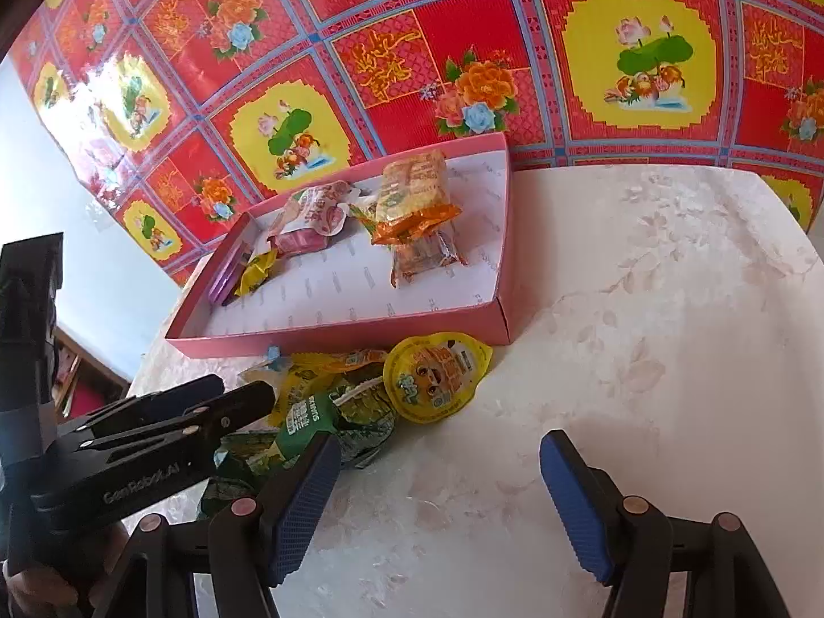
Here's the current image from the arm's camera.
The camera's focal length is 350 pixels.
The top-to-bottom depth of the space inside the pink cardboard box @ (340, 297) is 28 millimeters.
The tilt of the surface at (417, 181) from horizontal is 3°.
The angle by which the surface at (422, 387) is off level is 43°.
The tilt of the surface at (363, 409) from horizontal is 38°.
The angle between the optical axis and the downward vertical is 47°.
